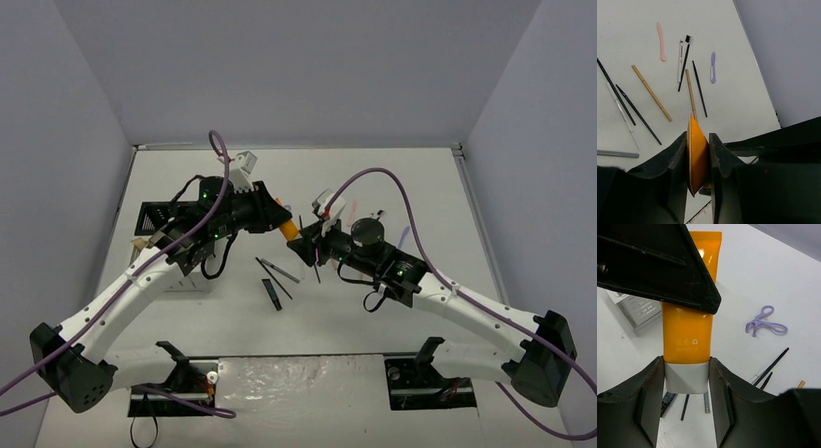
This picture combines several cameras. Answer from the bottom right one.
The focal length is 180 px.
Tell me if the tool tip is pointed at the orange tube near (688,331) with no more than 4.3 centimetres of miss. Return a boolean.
true
